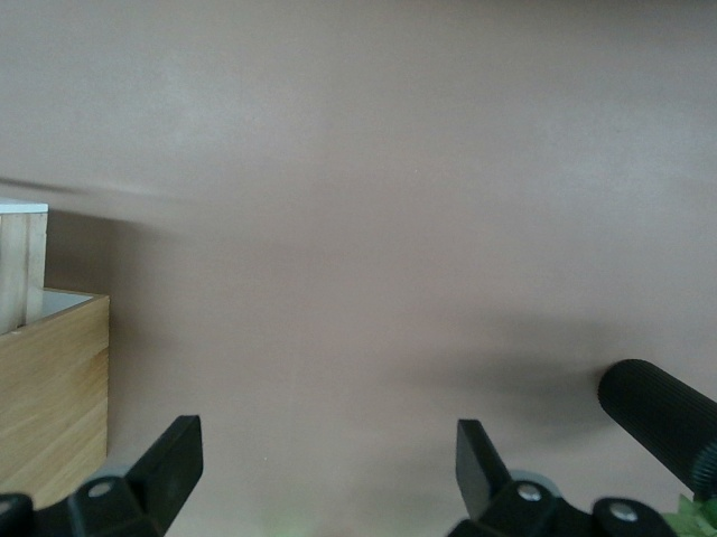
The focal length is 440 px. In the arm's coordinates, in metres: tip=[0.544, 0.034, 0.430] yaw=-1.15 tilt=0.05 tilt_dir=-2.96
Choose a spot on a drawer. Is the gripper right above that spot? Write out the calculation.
Drawer: at (24, 269)
Where the gripper would land: (353, 264)
Gap right in the image ≈ -0.341 m
Gap up in the image ≈ 0.020 m
Image right, in the arm's axes = (cos(yaw), sin(yaw)) = (cos(-1.15), sin(-1.15)) = (0.408, -0.913)
Image up, in the arm's axes = (-sin(yaw), cos(yaw)) = (0.913, 0.408)
Move = gap right · image right + gap up · image up = -0.341 · (0.408, -0.913) + 0.020 · (0.913, 0.408) = (-0.121, 0.319) m
Goal = tip + move = (0.544, 0.034) + (-0.121, 0.319) = (0.423, 0.353) m
Length of the move = √((-0.121)² + 0.319²) = 0.341 m
Lined up (within 0.02 m)? 0.341 ≥ 0.02, so no
